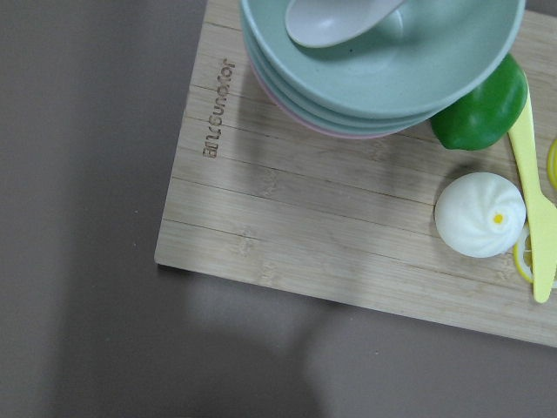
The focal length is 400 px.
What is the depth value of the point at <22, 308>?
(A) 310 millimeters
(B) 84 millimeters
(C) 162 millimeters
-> A
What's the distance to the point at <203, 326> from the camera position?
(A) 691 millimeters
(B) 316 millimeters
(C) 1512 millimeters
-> B
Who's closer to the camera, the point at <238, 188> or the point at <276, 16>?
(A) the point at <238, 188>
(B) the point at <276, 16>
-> B
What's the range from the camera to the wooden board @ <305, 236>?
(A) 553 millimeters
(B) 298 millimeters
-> B
